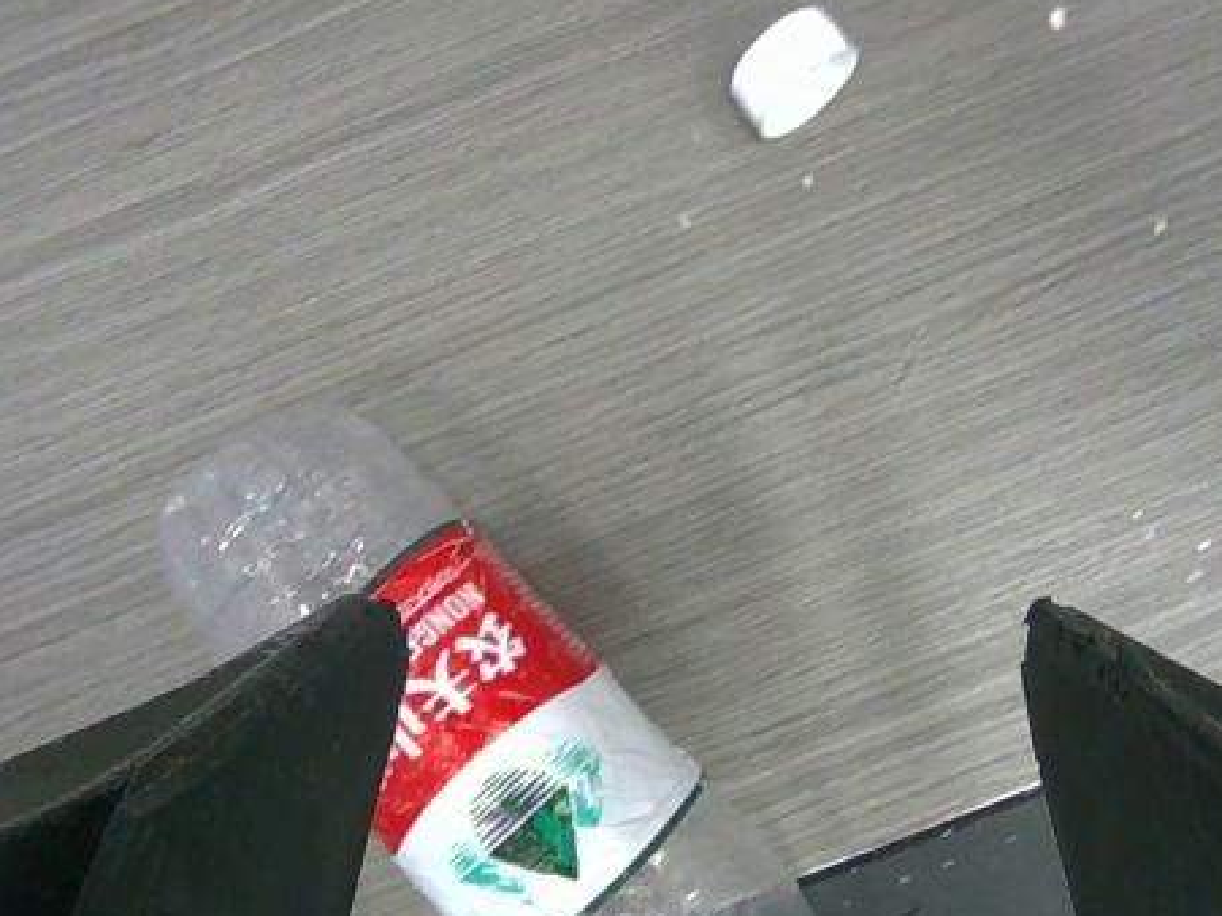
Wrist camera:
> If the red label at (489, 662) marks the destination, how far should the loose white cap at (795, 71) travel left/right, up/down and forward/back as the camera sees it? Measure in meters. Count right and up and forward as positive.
-0.068, -0.142, -0.037
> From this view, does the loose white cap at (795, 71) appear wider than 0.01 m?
yes
